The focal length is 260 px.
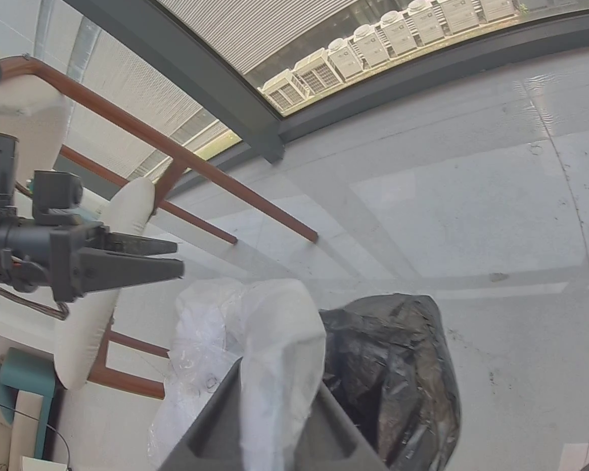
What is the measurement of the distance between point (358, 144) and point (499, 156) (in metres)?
0.39

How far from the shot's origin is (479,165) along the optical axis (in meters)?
0.47

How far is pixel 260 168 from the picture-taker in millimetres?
1055

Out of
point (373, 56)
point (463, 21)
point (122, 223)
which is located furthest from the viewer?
point (373, 56)

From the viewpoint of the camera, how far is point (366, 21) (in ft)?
1.98

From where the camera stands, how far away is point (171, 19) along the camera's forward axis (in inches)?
24.00

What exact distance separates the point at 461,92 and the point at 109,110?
0.79 m

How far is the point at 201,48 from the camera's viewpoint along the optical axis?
27.88 inches

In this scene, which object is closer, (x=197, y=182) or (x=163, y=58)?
(x=163, y=58)

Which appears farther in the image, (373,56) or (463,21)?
(373,56)

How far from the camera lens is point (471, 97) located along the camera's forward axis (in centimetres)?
54.4

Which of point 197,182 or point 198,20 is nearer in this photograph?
point 198,20

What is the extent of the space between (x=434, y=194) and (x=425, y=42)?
49.4 centimetres

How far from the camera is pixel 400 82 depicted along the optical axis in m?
0.68

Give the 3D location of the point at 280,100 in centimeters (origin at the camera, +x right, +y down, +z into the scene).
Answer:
(-4.9, -52.9, 95.7)

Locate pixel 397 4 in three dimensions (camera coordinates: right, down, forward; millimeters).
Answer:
(289, -614, 533)

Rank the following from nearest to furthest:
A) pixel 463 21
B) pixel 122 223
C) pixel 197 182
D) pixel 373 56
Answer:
pixel 122 223, pixel 463 21, pixel 373 56, pixel 197 182

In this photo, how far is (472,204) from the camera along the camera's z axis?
1.483 feet

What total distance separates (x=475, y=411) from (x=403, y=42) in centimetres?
89.8

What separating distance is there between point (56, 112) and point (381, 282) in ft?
2.20

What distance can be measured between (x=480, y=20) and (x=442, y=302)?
744 millimetres

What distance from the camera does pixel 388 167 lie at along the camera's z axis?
2.042 feet

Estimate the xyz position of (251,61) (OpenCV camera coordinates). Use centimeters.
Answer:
(-14.2, -60.2, 79.2)
